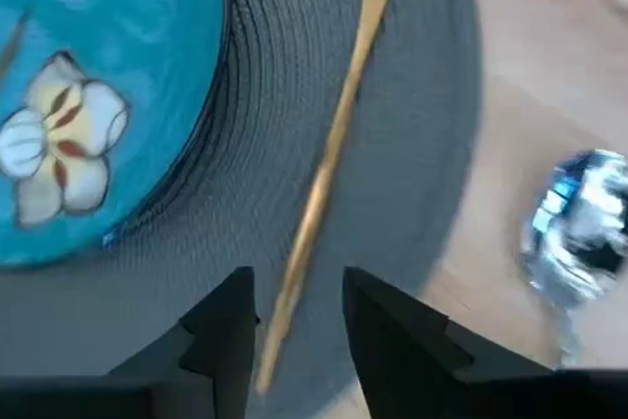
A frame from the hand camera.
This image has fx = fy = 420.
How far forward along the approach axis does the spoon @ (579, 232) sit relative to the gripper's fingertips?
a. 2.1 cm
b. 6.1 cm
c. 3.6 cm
c

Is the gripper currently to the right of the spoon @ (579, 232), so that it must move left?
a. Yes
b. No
b

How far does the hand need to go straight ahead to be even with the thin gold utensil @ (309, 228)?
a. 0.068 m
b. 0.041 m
a

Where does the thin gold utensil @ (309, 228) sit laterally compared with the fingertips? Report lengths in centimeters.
Right by 1.0 cm.

